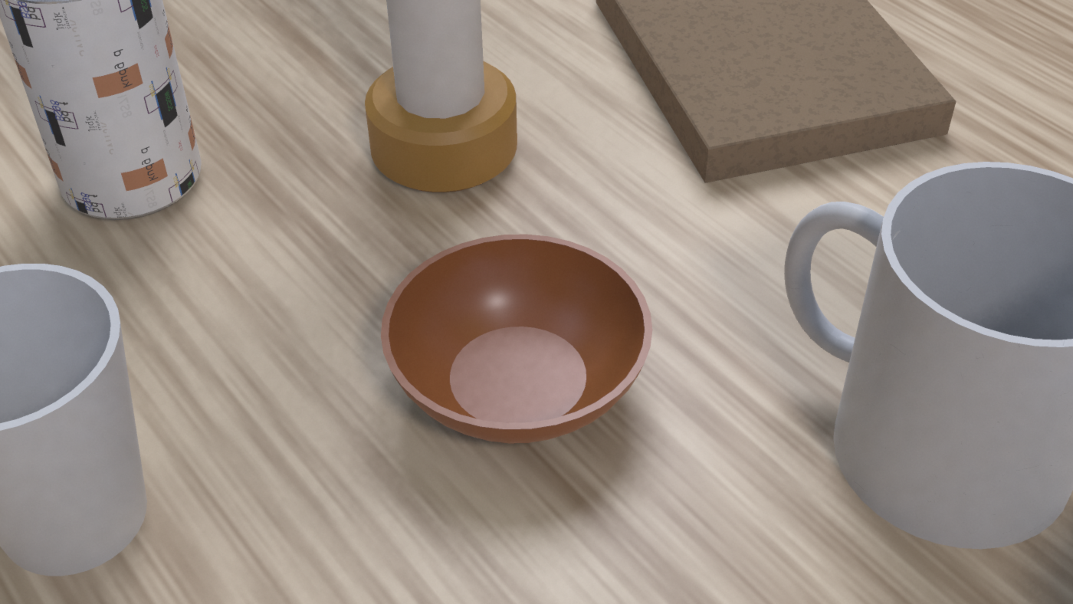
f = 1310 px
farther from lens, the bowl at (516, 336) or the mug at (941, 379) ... The bowl.
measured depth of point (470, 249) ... 541 millimetres.
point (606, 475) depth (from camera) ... 497 millimetres.
